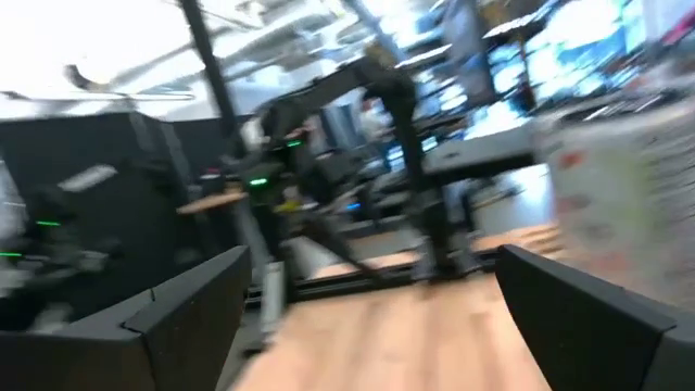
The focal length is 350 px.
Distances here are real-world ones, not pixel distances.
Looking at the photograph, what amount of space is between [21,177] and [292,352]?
1.812 m

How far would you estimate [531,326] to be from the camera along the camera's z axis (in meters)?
0.090

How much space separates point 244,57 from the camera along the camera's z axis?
15.515ft

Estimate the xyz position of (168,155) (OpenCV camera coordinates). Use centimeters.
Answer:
(-131.1, -31.4, 261.2)

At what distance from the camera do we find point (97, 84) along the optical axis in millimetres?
3611

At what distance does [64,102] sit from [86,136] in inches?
65.88

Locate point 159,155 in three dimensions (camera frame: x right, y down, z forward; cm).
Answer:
(-133.5, -30.3, 251.8)

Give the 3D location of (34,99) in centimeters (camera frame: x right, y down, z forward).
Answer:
(-263.6, -83.8, 295.7)

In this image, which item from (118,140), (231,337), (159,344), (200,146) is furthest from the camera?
(200,146)

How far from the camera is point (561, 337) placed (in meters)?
0.079

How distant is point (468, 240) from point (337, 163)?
44.8 cm

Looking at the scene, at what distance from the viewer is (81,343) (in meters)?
0.047

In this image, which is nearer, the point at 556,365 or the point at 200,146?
the point at 556,365

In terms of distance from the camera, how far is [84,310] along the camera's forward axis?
5.985 ft

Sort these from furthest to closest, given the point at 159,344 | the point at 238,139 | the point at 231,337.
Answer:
1. the point at 238,139
2. the point at 231,337
3. the point at 159,344

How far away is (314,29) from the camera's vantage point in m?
4.747

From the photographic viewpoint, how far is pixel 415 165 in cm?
69.7

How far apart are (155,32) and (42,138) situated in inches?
112.87

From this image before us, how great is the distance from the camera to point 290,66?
16.152 ft

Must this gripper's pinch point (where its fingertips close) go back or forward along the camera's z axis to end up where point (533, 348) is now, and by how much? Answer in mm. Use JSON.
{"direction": "back", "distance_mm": 20}

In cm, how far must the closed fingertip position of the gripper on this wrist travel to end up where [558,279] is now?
4.8

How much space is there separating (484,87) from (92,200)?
6.874 feet

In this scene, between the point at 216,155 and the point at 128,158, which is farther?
the point at 216,155

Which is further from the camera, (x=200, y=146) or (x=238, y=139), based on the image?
(x=200, y=146)

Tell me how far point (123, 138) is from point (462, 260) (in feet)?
7.602

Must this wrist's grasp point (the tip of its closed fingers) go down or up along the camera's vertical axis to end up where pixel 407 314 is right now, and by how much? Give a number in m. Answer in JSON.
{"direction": "down", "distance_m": 0.201}

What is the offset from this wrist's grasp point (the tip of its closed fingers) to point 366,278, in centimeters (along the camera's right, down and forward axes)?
(3.8, 16.0, 67.2)
